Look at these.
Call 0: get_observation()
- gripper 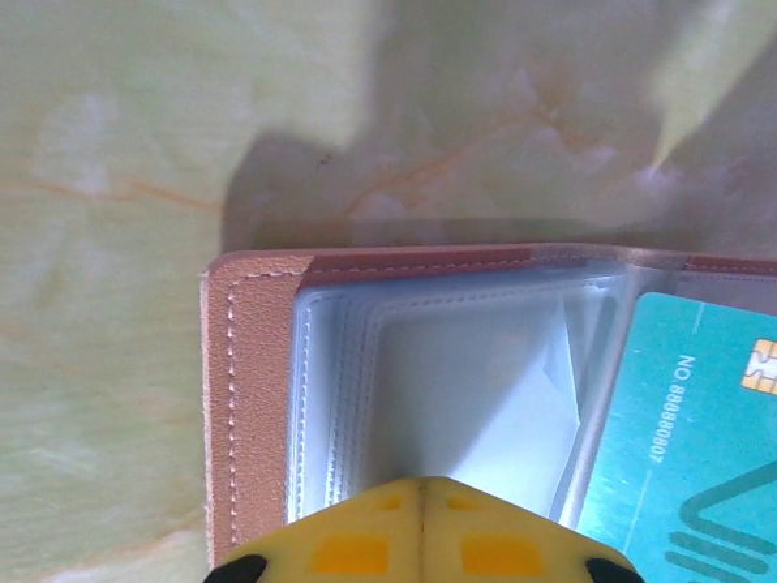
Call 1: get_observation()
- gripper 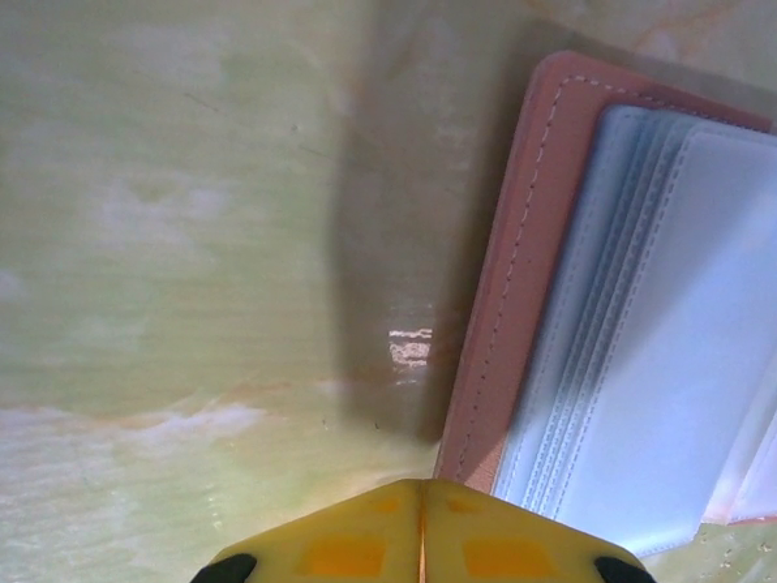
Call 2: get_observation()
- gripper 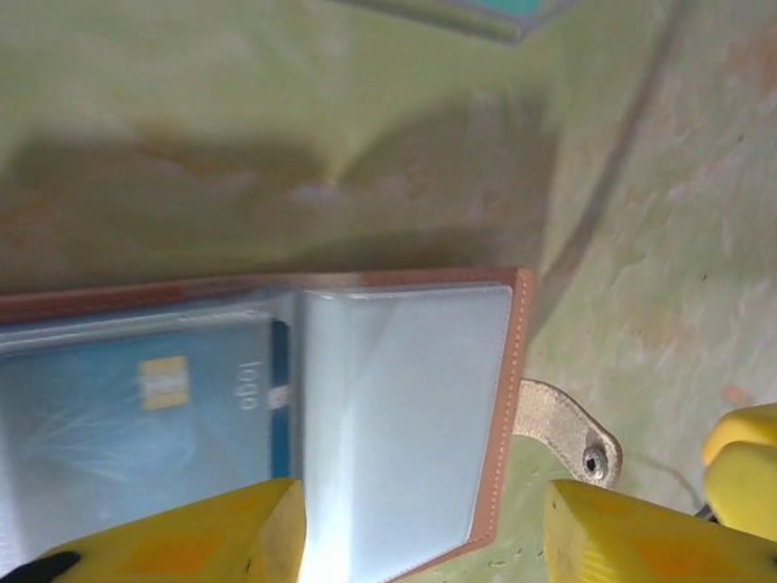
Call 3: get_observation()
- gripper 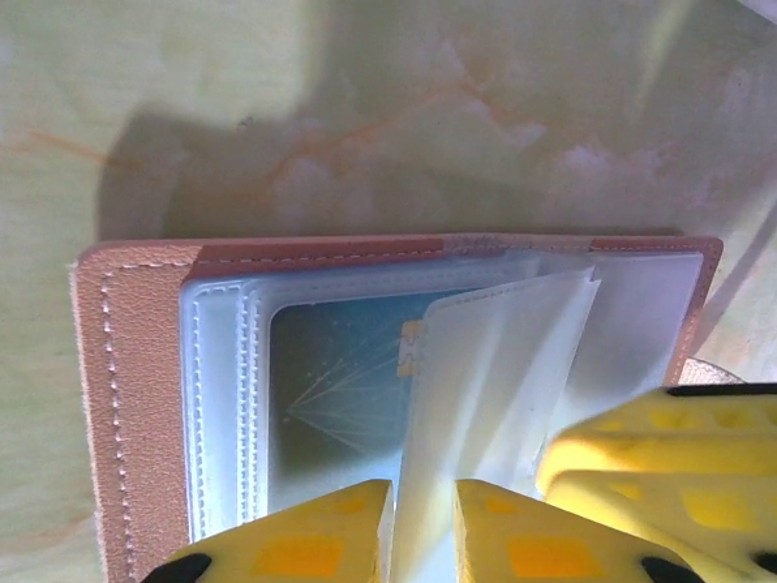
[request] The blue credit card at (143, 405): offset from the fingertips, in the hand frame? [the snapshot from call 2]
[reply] 56 mm to the left, 6 mm up, 11 mm forward.
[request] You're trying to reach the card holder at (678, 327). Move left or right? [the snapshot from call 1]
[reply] Right.
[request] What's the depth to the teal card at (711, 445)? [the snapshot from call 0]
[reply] ~104 mm.
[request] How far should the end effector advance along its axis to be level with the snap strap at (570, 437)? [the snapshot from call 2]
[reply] ~56 mm.
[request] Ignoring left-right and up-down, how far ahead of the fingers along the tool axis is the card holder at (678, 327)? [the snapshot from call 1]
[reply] ~12 mm.
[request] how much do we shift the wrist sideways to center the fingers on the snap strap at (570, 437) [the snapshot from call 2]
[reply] 47 mm to the right.
